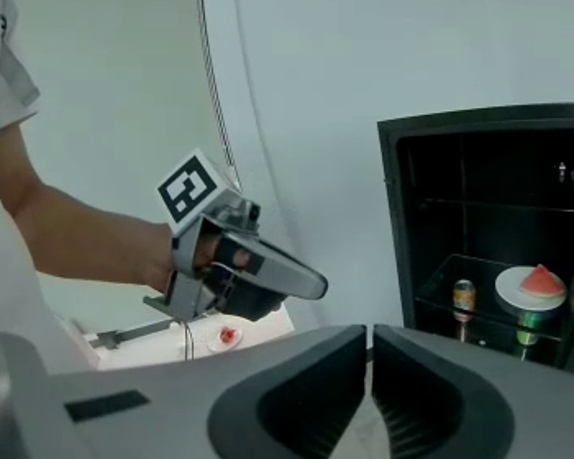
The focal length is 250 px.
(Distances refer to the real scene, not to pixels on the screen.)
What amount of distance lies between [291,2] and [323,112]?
0.352 meters

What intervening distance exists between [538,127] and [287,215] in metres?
0.689

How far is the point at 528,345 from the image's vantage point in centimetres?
40.5

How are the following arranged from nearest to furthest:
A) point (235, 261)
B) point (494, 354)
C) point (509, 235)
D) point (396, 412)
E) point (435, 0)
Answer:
1. point (494, 354)
2. point (396, 412)
3. point (235, 261)
4. point (509, 235)
5. point (435, 0)

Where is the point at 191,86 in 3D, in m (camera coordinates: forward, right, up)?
(0.803, -0.354, 0.470)

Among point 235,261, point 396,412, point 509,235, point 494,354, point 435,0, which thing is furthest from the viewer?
point 435,0

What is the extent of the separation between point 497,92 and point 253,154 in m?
1.003

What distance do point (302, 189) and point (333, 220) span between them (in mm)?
151

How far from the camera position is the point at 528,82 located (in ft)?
1.586

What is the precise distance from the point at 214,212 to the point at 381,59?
2.500 ft

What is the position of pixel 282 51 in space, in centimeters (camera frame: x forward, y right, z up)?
(63.6, -4.3, 50.4)

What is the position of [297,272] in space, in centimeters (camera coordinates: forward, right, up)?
(22.5, 0.9, -3.9)

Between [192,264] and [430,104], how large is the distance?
0.894 m

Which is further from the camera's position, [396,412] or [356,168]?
[356,168]

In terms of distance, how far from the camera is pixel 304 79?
0.667 meters

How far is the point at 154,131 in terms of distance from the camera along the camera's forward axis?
84.3 cm

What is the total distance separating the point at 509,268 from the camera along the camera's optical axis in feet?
1.429

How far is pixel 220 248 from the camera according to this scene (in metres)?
0.229

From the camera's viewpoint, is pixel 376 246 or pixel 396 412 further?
pixel 376 246

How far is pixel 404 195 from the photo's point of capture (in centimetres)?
40.1

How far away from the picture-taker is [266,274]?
22.7 centimetres

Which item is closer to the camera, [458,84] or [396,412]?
[396,412]

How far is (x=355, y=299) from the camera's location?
946 mm
